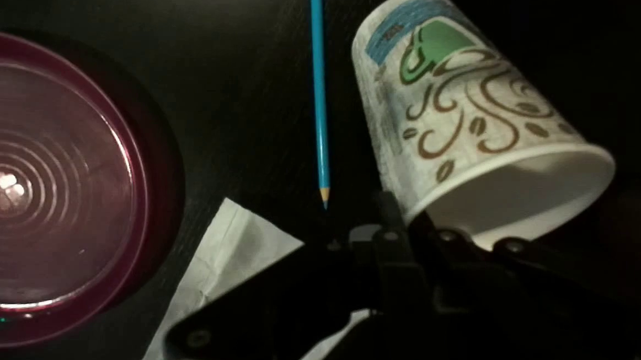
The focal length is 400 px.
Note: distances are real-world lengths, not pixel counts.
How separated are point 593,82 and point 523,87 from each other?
0.16 metres

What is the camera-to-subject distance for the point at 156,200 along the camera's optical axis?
245 mm

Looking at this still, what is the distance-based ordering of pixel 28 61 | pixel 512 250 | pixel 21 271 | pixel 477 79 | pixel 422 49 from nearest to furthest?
pixel 512 250, pixel 477 79, pixel 422 49, pixel 28 61, pixel 21 271

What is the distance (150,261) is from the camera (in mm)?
258

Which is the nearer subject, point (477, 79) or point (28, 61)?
point (477, 79)

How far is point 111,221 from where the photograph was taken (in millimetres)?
256

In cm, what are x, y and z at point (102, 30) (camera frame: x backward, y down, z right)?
(-24.3, -9.0, -13.1)

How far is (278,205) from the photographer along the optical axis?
267 millimetres

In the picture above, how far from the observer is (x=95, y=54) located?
245 millimetres

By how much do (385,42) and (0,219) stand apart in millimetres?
253

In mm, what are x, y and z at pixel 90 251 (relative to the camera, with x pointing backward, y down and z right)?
(-258, 46, -147)

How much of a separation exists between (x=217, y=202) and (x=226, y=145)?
0.122 ft

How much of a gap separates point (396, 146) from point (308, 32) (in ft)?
0.39

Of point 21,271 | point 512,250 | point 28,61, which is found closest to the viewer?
point 512,250

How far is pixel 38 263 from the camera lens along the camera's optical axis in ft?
0.84

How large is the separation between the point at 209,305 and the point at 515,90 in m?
0.13

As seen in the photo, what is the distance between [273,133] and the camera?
260 millimetres

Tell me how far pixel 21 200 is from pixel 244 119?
0.478ft

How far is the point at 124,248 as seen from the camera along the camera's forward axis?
257 millimetres

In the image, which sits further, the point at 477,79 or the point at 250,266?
the point at 250,266

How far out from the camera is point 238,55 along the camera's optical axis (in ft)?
0.82

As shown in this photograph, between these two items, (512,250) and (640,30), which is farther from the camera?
(640,30)

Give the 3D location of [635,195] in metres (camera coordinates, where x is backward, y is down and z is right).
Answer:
(-0.267, 0.010, 0.207)
